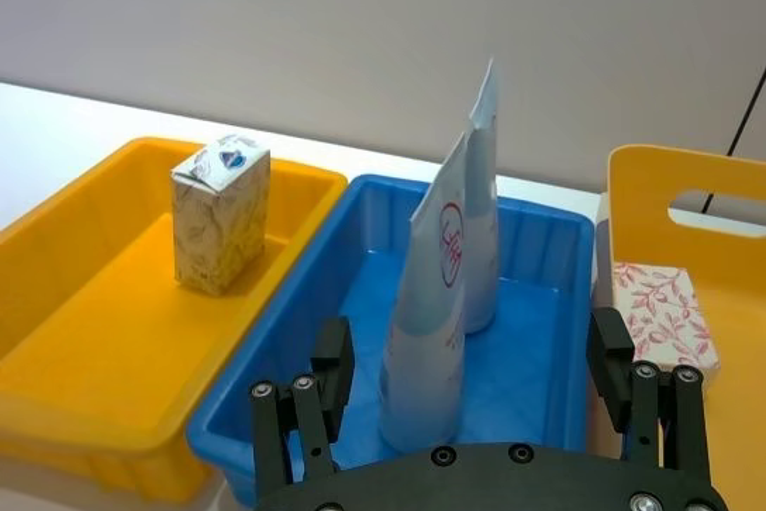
The estimated length of the beige carton is 109 mm.
Measured from the camera, the beige carton is 342 mm away.
Measured from the camera, the white box is 382 mm away.
